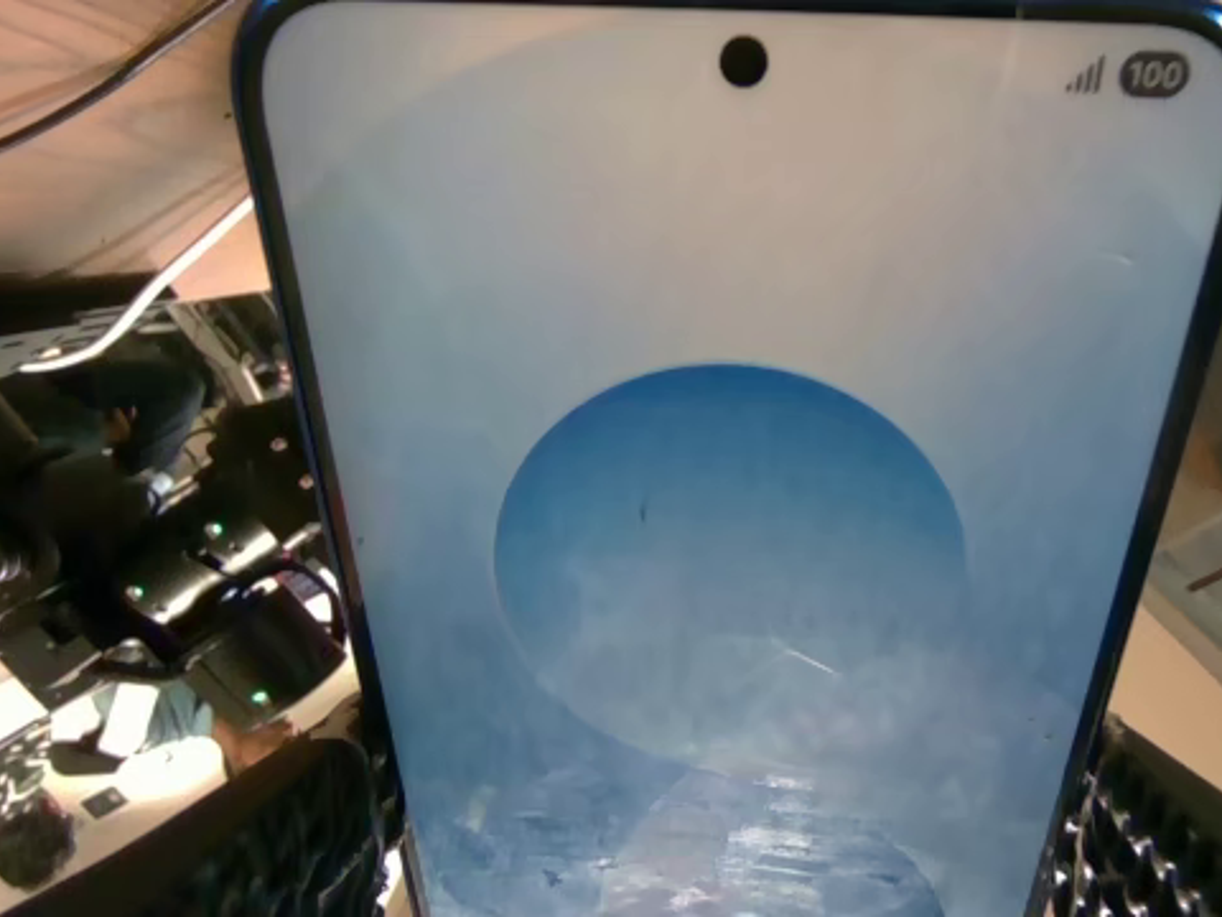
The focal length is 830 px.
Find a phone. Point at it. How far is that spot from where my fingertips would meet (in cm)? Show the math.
Where the fingertips would meet: pixel (728, 752), depth ~ 9.5 cm
Phone: pixel (757, 271), depth ~ 6.9 cm
Forward = object depth - fingertip depth = 6.9 - 9.5 = -2.6 cm
Right of the fingertips ~ 0.3 cm
Down from the fingertips ~ -4.9 cm
Distance = sqrt(forward**2 + right**2 + down**2) = sqrt((-2.6)**2 + 0.3**2 + (-4.9)**2) = 5.6 cm
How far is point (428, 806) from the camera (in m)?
0.095
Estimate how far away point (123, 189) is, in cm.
44.4
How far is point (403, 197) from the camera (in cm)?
6.8
